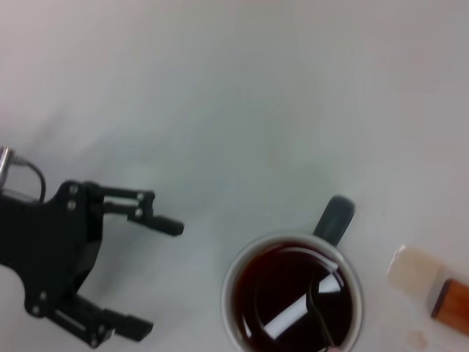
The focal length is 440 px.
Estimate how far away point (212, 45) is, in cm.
40.0
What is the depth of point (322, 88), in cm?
37.2
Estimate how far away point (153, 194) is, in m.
0.266
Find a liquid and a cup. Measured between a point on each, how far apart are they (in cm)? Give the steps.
Liquid: at (274, 319), depth ≈ 31.9 cm
Cup: at (335, 218), depth ≈ 32.9 cm
Offset across the image ≈ 8.5 cm
Depth offset = 32.9 - 31.9 = 1.0 cm
Distance = sqrt(offset across the image^2 + depth offset^2) = sqrt(8.5^2 + 1.0^2) = 8.6 cm
